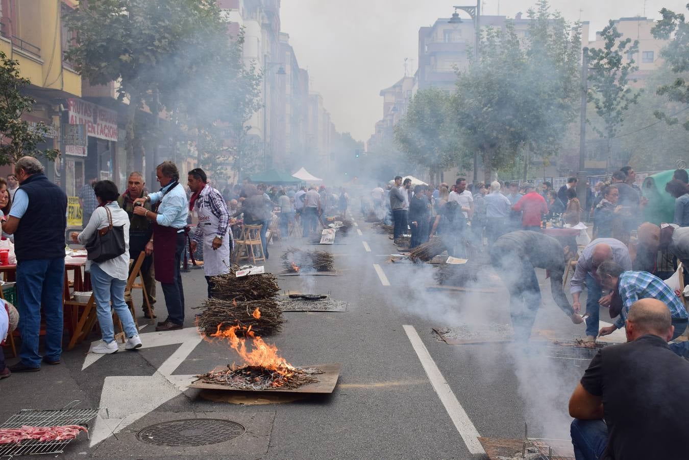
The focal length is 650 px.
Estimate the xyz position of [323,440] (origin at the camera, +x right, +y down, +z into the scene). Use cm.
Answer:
(-14, 138, 425)

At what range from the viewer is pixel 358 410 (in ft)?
15.9

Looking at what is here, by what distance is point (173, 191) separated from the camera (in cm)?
749

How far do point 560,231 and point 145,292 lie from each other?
7.14 meters

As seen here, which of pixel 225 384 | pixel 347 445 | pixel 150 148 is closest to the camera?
pixel 347 445

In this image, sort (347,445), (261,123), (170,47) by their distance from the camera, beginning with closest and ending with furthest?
(347,445) < (170,47) < (261,123)

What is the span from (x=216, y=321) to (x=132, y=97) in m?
12.3

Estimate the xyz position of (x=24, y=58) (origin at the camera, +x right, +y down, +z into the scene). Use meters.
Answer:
(-7.93, -4.25, 16.09)

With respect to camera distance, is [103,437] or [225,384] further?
[225,384]

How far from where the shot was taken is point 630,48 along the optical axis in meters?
26.6

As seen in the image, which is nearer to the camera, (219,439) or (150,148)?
(219,439)

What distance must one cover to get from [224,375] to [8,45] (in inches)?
529

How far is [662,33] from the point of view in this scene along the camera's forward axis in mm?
19484

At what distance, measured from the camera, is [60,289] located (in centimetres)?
616

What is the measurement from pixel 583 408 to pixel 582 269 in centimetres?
340

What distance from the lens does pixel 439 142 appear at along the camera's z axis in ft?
164

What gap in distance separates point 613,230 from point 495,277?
6.94 feet

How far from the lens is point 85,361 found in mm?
6219

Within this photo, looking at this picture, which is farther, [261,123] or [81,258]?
[261,123]

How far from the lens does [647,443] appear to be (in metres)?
2.65

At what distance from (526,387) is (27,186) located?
4.71 meters

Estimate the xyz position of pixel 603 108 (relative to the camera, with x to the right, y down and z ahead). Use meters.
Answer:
(10.39, -4.87, 26.12)

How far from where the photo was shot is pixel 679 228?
291 inches
